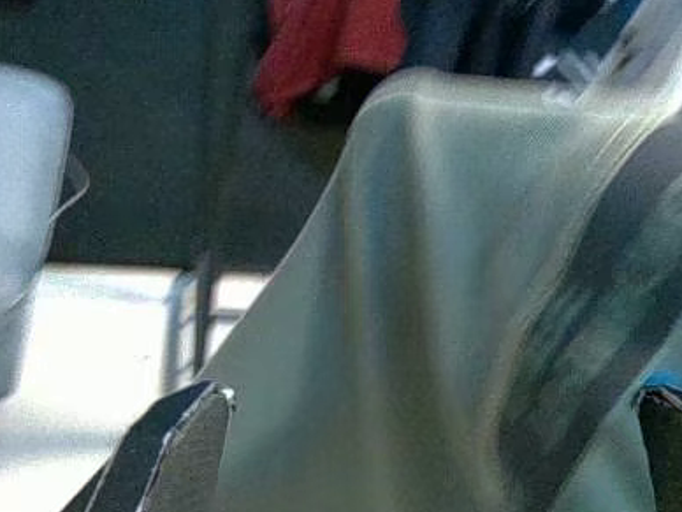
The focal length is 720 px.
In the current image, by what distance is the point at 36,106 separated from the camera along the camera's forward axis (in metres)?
1.07

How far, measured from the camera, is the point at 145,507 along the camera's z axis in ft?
0.25

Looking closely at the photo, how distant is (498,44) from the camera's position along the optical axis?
755 mm

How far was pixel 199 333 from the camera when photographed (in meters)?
0.97

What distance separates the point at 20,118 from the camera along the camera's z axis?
102.9 cm

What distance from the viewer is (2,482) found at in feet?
3.19

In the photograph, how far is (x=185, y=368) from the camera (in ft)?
3.94

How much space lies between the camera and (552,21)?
0.80 meters

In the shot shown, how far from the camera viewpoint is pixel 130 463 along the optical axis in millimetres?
82
